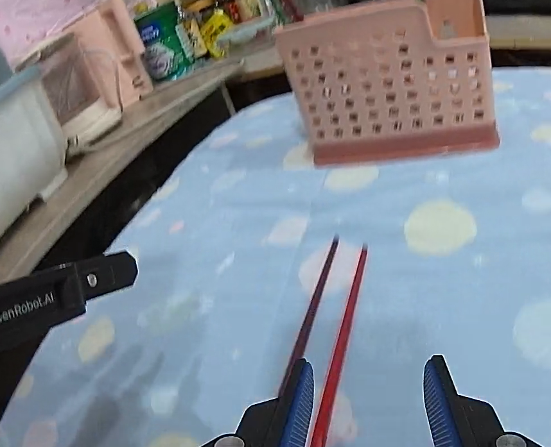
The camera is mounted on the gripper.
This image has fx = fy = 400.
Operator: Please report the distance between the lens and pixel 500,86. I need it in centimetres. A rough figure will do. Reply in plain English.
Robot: The camera sees pixel 500,86 at a depth of 43 centimetres.
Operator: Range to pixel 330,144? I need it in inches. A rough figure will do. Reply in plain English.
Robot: In camera coordinates, pixel 330,144 has a depth of 15 inches.
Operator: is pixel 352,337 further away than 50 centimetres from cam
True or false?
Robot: False
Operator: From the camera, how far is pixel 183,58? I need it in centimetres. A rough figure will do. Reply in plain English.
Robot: Pixel 183,58 appears at a camera distance of 92 centimetres.
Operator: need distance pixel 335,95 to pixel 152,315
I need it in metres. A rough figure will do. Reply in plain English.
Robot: A string stretched from pixel 335,95 to pixel 152,315 would measure 0.25 metres.
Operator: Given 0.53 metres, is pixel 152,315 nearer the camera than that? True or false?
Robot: True
